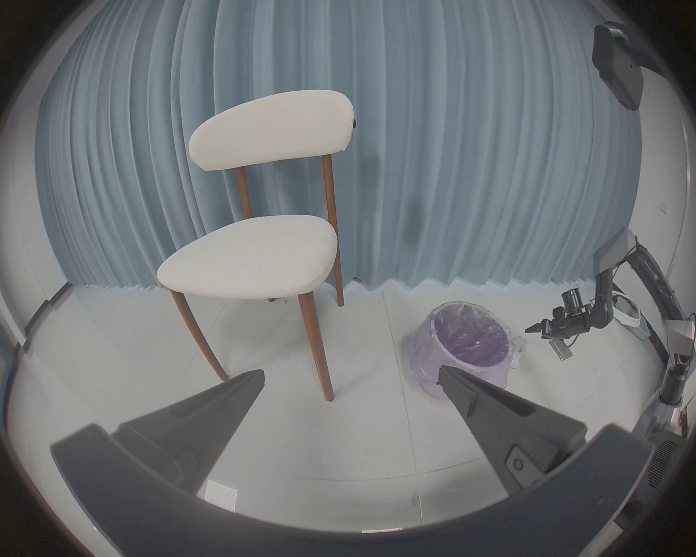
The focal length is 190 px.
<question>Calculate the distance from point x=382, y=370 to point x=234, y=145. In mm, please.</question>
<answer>832 millimeters</answer>
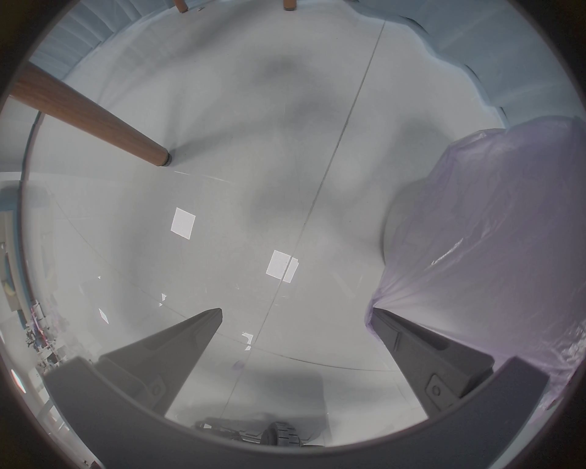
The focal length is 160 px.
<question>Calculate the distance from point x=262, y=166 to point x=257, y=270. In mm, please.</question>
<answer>135 millimeters</answer>
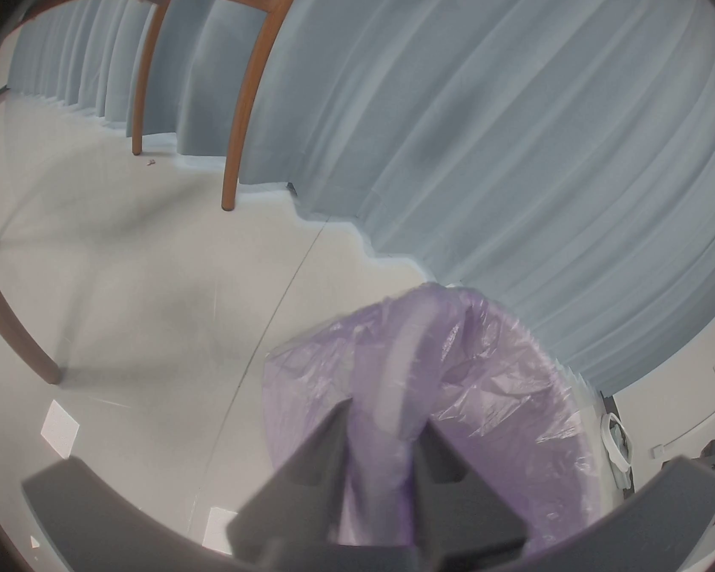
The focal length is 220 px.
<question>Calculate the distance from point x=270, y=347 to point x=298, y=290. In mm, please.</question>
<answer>120 millimeters</answer>
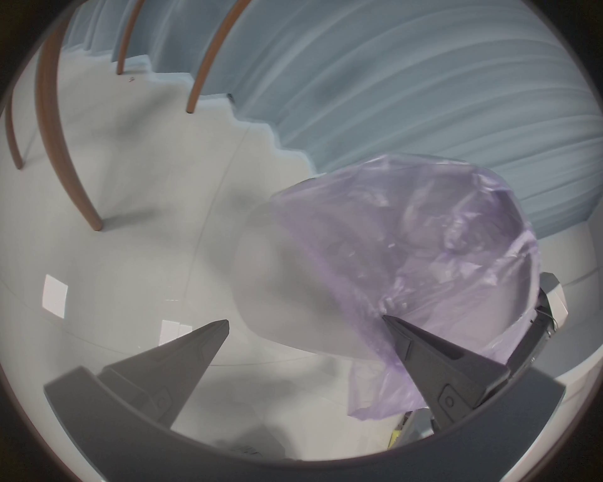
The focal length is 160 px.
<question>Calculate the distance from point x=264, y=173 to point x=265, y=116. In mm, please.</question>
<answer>245 millimeters</answer>
